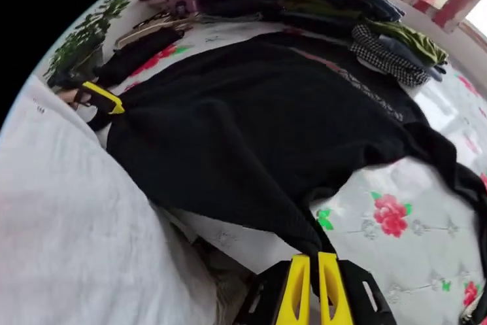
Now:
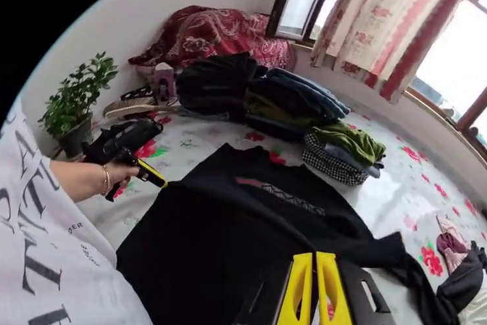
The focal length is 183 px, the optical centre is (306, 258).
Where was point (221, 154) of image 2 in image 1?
[254, 40]
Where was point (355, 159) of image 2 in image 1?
[415, 54]
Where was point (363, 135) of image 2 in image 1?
[423, 36]
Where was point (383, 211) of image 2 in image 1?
[443, 121]
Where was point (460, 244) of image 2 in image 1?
out of view
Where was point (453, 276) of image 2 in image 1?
out of view
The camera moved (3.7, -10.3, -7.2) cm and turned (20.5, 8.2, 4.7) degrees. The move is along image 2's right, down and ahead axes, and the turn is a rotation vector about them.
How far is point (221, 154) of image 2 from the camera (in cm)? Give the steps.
In image 1: (254, 40)
Lens distortion: too large to triangulate
Estimated depth: about 45.2 cm
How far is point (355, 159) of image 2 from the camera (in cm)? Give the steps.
In image 1: (415, 54)
Lens distortion: too large to triangulate
Estimated depth: about 48.8 cm
